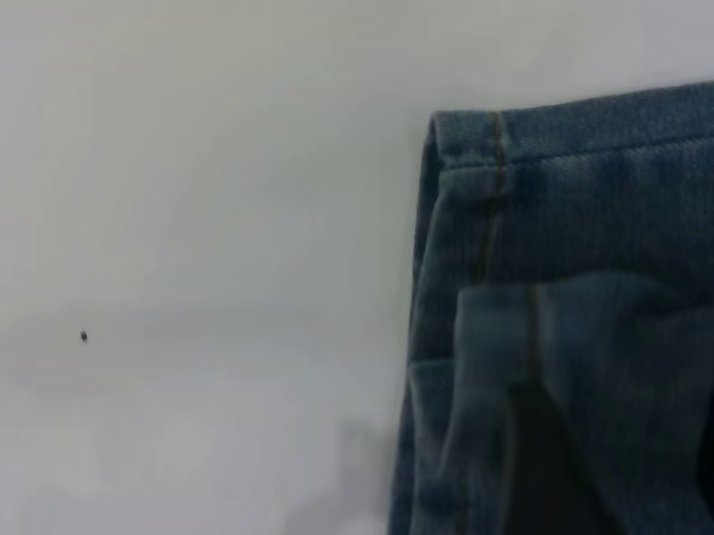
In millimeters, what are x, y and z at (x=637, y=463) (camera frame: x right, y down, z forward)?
(62, 43, 158)

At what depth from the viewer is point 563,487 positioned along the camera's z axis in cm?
9.1

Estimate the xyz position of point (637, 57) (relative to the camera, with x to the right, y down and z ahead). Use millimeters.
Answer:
(74, -59, 187)

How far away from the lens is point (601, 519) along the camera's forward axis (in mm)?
84

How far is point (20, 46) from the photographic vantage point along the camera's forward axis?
22.8cm

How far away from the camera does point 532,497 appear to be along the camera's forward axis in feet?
0.292

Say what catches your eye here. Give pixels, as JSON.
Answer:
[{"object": "leg hem", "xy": [558, 223]}]

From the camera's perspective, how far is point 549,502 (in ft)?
0.286

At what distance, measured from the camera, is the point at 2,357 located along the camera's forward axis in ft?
0.702

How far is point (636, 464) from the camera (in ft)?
0.517

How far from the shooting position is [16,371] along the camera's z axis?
212mm

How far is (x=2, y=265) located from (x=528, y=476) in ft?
0.615
